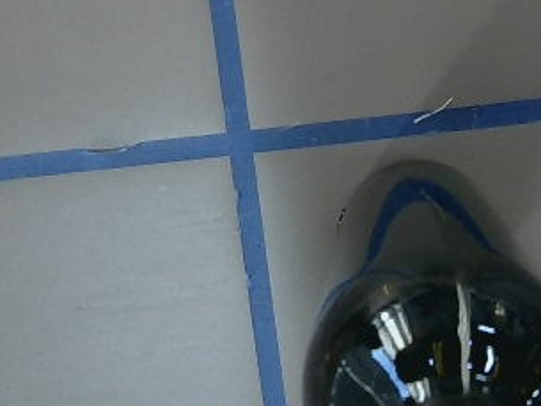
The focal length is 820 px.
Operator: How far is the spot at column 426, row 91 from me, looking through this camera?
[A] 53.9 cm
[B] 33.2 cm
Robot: B
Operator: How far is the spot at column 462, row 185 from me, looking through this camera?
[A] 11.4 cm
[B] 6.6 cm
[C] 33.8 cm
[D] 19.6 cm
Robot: C
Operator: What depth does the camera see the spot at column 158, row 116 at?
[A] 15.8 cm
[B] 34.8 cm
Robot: B
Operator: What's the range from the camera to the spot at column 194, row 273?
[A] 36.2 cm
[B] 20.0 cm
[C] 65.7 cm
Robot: A
